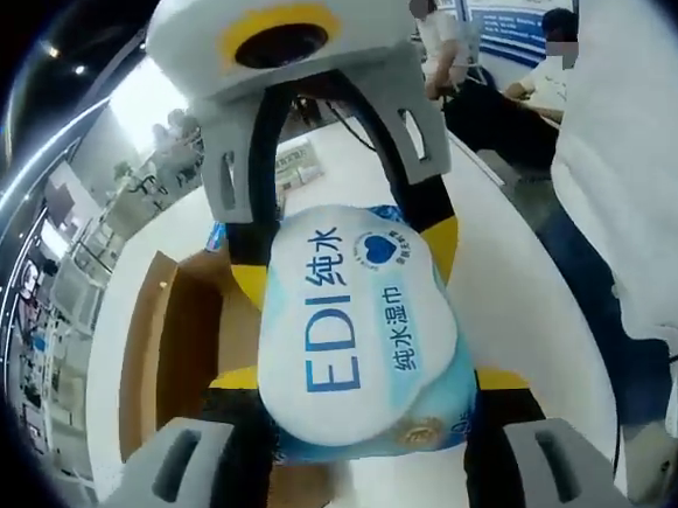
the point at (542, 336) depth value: 0.174 m
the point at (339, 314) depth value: 0.085 m
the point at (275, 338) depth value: 0.082 m
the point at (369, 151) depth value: 0.462 m
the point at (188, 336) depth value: 0.260 m
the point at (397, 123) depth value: 0.088 m
